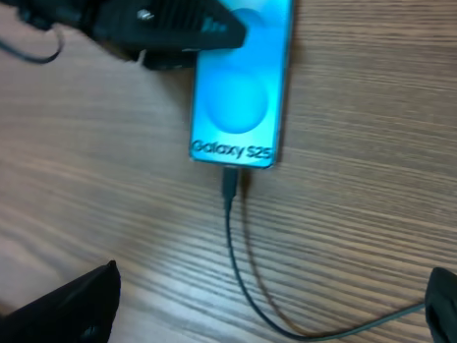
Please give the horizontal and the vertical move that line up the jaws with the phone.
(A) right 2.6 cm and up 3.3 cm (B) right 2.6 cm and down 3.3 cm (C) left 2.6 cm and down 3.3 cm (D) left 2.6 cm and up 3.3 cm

D

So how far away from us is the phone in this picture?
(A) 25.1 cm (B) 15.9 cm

A

